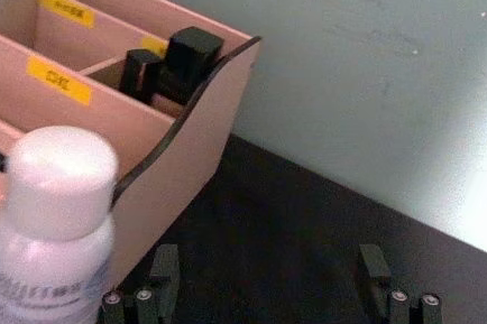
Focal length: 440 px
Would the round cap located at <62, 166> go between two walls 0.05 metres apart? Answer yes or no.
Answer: yes
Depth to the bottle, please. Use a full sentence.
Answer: The range from the camera to the bottle is 0.145 metres.
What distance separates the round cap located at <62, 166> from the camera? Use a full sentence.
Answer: The picture puts the round cap located at <62, 166> at a depth of 0.142 metres.
